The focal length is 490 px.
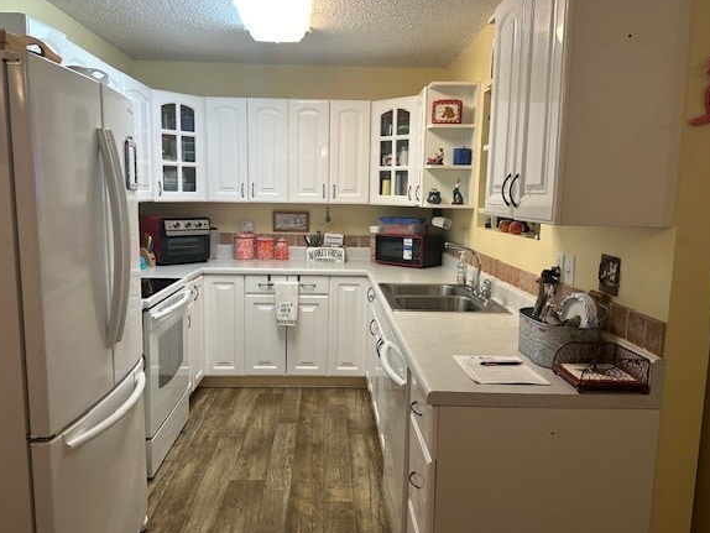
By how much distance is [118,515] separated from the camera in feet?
5.73

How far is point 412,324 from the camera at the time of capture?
2.02m

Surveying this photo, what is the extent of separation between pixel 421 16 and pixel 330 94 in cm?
129

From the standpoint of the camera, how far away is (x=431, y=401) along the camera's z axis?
1.34m

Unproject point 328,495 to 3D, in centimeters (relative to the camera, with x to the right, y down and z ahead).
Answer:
(-13, 112, 239)

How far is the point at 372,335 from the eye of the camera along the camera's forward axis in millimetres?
3072

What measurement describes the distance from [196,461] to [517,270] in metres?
1.98

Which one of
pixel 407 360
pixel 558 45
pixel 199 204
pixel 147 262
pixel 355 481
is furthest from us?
pixel 199 204

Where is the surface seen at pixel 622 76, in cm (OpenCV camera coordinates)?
(72, -51, 132)

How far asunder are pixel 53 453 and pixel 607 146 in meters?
1.76

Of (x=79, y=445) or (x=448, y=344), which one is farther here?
(x=448, y=344)

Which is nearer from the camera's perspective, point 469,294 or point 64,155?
point 64,155

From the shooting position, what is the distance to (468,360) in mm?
1580

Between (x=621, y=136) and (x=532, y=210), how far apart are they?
312 millimetres

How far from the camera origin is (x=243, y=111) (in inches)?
143

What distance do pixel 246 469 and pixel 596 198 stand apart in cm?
216

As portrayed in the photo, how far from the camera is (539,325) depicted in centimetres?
157

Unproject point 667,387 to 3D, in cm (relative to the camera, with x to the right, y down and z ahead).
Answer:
(87, 34, 138)

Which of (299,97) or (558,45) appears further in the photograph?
(299,97)

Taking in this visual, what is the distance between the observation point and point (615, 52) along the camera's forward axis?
1.31 meters

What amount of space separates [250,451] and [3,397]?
64.9 inches

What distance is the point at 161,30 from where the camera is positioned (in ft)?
10.1

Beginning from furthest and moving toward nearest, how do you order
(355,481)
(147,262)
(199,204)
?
1. (199,204)
2. (147,262)
3. (355,481)
